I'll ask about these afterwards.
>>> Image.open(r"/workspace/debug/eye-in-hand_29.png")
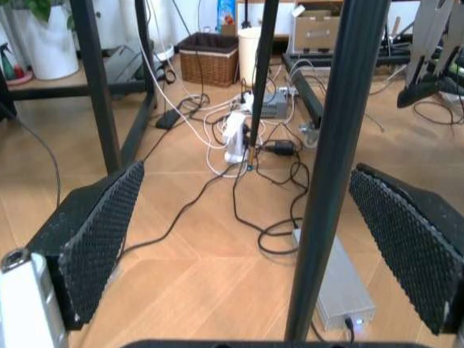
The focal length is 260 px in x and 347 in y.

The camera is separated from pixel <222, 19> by 2.24 m.
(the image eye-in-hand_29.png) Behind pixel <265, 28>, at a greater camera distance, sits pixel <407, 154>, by 0.37 m.
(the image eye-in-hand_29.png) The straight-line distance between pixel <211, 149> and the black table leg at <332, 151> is 0.99 m.
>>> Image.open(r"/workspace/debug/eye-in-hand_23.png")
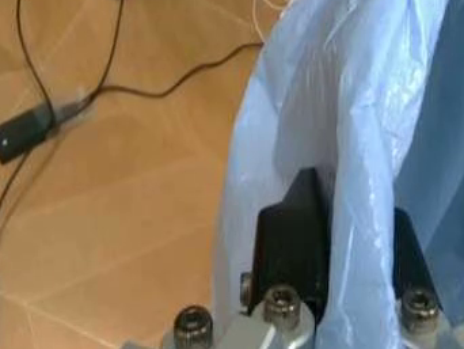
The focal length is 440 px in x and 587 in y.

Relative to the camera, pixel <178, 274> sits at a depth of 0.92 m.
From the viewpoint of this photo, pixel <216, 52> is 1.21 m away.
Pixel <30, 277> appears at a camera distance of 0.85 m.
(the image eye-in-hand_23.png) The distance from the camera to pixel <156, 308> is 0.88 m.
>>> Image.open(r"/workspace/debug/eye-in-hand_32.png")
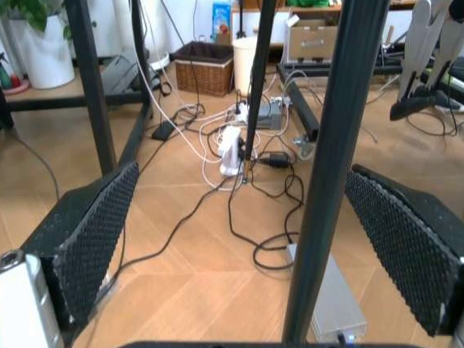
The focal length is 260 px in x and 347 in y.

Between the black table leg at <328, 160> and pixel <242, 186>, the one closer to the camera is the black table leg at <328, 160>.
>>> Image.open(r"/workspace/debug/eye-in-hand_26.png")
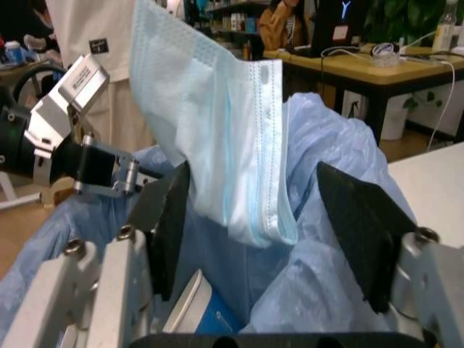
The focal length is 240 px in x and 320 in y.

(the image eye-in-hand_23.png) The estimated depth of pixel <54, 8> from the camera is 1.14 m.
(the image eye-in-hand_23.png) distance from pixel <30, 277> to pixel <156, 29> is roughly 0.57 m
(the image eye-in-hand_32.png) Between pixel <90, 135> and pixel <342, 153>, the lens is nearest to pixel <342, 153>.
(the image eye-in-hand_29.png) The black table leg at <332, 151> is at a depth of 0.32 m.
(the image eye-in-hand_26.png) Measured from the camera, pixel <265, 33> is 1.75 m away.
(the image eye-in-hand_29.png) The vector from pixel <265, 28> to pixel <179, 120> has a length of 0.78 m.
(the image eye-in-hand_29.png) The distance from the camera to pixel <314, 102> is 1.29 m.
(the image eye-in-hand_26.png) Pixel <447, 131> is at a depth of 2.11 m.
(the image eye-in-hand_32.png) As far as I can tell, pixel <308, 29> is 1.97 m from the camera.
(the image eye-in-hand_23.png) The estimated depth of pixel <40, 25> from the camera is 1.11 m.
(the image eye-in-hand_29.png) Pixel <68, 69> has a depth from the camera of 2.11 m.
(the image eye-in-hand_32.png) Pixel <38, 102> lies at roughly 1.55 m from the camera.
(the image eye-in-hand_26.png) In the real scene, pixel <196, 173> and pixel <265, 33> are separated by 1.81 m, point to point.
